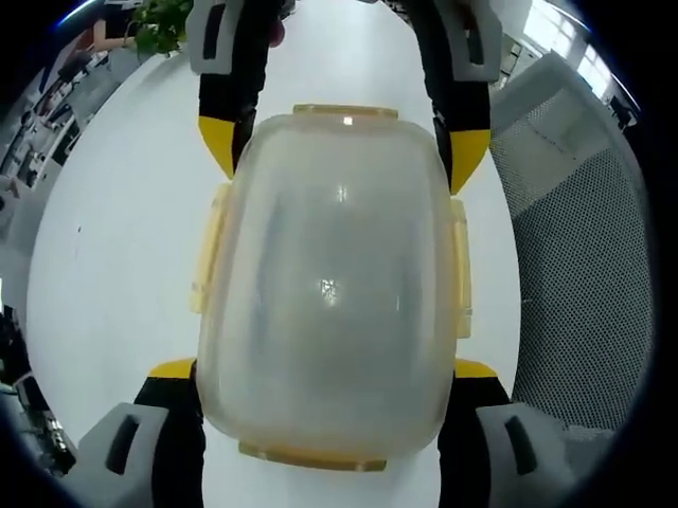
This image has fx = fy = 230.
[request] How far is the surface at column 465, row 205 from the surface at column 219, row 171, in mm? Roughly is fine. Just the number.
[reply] 230
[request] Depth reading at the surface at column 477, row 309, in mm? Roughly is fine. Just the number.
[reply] 146
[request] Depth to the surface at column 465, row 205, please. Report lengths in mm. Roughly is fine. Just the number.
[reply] 170
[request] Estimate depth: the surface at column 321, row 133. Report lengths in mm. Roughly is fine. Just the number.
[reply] 108
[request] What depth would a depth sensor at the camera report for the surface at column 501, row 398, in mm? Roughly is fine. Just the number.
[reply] 56
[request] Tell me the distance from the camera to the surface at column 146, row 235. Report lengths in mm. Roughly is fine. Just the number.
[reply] 172
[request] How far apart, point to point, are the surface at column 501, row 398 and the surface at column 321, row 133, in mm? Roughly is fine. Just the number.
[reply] 151
